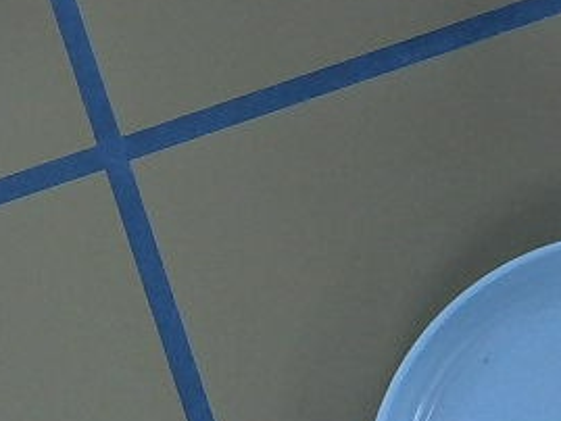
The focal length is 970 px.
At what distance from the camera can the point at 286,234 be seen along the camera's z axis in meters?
0.380

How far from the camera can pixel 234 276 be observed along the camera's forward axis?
37.9 centimetres

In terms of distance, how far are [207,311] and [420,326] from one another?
0.269 feet

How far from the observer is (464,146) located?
0.382 metres

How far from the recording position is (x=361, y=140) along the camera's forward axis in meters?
0.381

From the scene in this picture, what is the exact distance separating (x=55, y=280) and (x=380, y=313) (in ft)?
0.417

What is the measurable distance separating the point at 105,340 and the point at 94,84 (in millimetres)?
101

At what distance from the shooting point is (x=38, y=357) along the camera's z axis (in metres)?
0.376

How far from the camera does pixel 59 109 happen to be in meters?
0.378

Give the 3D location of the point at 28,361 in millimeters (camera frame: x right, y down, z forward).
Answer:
(-98, 59, 376)

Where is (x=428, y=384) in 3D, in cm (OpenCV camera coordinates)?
(5.5, 6.5, 37.4)

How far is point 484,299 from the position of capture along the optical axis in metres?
0.371

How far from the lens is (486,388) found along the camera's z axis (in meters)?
0.379

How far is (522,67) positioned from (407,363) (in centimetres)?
12.3

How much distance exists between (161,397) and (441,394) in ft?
0.349

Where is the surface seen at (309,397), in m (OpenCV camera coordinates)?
(0.011, 0.072, 0.379)

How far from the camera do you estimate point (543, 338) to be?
380 millimetres

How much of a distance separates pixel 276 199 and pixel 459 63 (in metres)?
0.089
